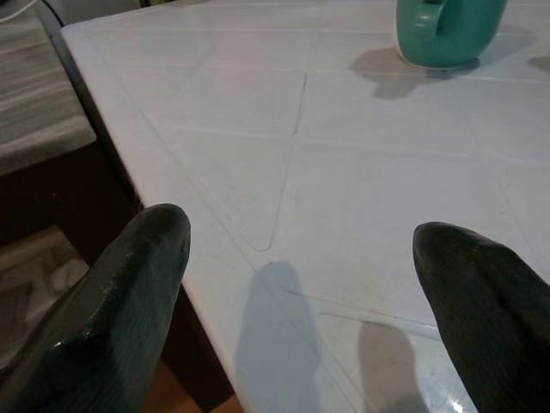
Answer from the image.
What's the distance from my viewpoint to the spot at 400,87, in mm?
about 263 millimeters
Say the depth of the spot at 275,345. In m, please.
about 0.12 meters
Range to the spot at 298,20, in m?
about 0.41 meters
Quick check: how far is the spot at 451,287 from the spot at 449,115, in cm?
about 18 centimeters
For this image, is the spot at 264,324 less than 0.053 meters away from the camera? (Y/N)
N
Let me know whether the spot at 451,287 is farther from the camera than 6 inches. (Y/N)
N
